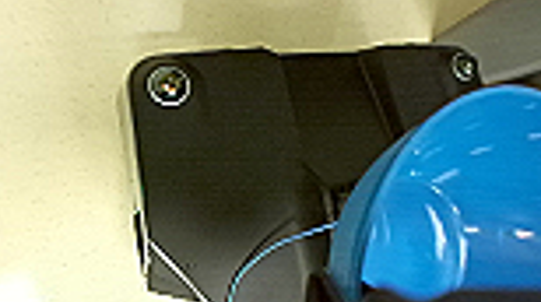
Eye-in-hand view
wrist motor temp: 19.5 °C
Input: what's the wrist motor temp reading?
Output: 19.5 °C
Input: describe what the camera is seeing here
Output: A shiny blue rounded object, possibly a bowl, sits in front of a black piece of hardware with two round metallic fittings, over a pale cream surface.
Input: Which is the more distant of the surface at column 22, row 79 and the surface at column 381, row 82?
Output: The surface at column 22, row 79
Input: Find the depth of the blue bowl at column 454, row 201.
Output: 18.4 cm
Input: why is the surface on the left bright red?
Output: It isn't red, it's pale cream.
